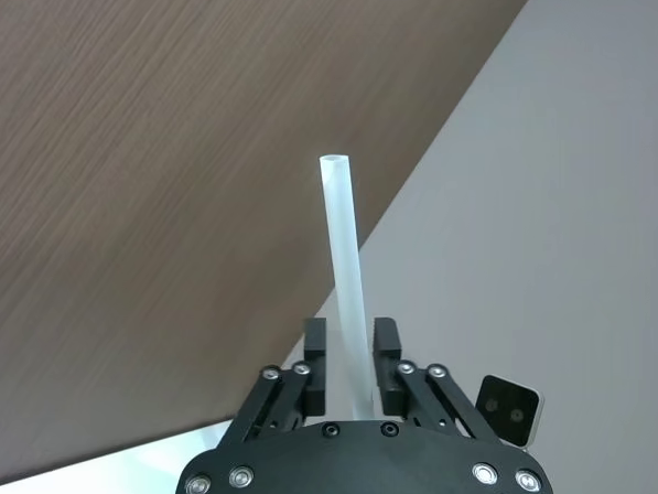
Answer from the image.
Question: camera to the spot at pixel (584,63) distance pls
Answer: Around 0.724 meters.

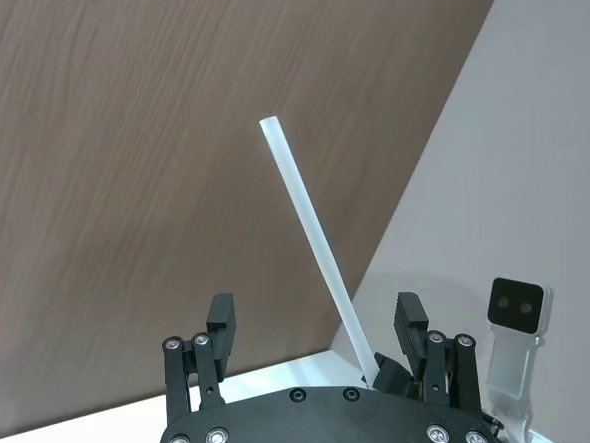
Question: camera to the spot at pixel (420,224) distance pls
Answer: Around 0.778 meters.

